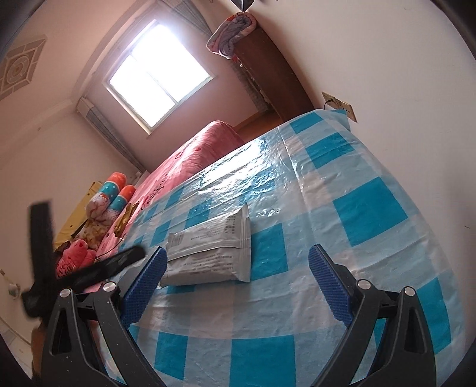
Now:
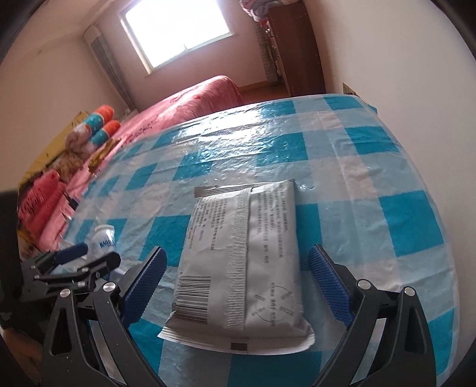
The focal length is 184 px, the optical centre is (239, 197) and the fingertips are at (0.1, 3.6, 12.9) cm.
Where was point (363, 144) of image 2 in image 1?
[320, 158]
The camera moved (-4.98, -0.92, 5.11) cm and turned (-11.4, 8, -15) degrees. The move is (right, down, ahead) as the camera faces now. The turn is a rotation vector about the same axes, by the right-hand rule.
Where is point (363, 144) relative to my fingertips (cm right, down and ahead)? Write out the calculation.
In image 1: (320, 158)
Lens distortion: too large to triangulate
Depth ~ 16.5 cm
Right of the camera ~ 13.8 cm
Down from the camera ~ -5.8 cm
Offset = (right, down, depth) - fingertips = (13.8, -5.8, 16.5) - (0.1, 3.6, 12.9) = (13.7, -9.4, 3.6) cm
Between the fingers? no
